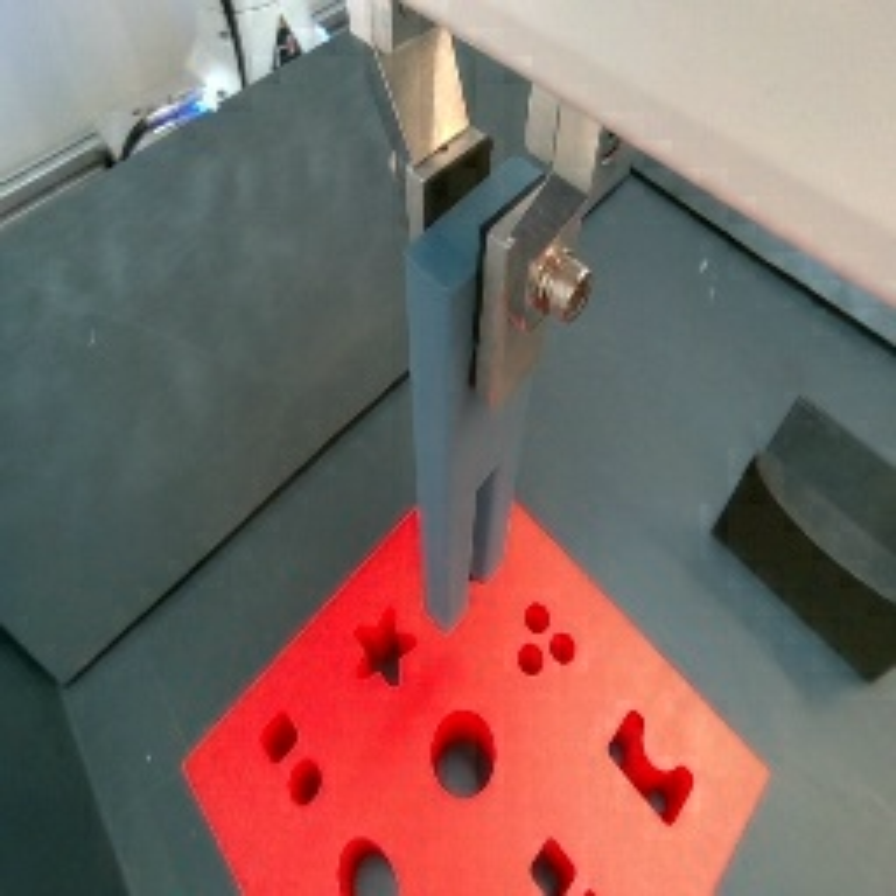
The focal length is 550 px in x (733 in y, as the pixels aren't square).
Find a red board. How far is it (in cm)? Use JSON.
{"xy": [355, 803], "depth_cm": 29.4}
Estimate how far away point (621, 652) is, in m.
0.323
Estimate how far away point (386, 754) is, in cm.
30.4
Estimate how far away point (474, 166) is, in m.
0.129
